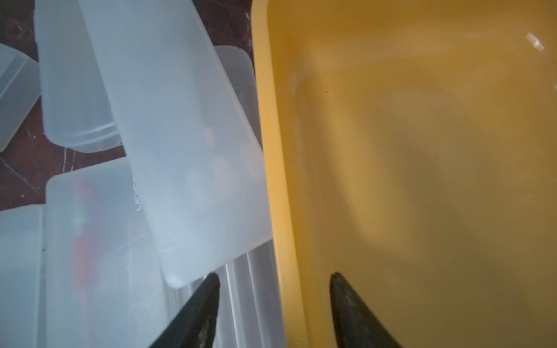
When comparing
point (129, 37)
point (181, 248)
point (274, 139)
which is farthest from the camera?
point (129, 37)

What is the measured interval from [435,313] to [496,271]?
5.1 cm

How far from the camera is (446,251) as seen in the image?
0.435 ft

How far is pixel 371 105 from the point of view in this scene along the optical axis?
15.5 centimetres

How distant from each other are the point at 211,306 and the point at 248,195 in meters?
0.05

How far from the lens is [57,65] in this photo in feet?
0.51

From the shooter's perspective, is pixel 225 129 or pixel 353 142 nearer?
pixel 225 129

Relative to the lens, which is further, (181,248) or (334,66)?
(334,66)

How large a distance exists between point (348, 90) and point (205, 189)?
131mm

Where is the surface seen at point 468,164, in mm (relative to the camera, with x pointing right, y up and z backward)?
(143, 5, -143)

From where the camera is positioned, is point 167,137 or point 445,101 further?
point 445,101

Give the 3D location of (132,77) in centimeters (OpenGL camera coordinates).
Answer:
(-8.9, 5.5, -12.3)

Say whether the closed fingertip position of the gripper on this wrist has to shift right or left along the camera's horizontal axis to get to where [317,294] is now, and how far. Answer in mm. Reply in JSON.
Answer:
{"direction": "right", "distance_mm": 25}

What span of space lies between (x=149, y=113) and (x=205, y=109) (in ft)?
0.11

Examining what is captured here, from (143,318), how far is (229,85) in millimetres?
142

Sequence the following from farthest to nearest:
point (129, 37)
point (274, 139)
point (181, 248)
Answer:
point (129, 37) → point (181, 248) → point (274, 139)

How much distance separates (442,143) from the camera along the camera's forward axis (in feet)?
0.48

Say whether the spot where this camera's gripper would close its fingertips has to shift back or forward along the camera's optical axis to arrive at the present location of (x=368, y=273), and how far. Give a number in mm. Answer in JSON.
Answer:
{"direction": "forward", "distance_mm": 33}

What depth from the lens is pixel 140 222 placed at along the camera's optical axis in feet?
0.41

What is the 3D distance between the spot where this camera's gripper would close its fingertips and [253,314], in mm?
39

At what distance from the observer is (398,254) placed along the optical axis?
132mm

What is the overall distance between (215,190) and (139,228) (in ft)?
0.20

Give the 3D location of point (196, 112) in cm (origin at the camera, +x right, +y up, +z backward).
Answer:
(-4.7, 3.4, -11.8)

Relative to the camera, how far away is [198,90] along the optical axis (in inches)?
4.75

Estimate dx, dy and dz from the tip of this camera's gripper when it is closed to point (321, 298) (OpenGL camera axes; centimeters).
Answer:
(2.8, -2.0, -2.1)

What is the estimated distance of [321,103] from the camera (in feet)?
0.51

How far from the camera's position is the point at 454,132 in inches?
5.84
